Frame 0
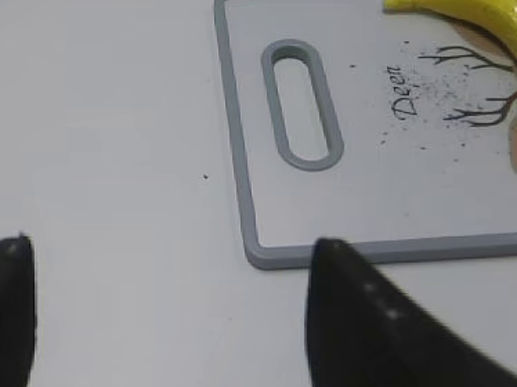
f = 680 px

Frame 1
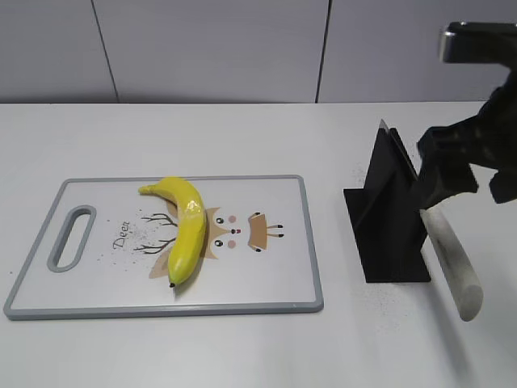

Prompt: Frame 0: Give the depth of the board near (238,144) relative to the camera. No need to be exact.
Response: 423 mm

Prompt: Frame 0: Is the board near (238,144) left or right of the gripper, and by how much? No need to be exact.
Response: right: 46 mm

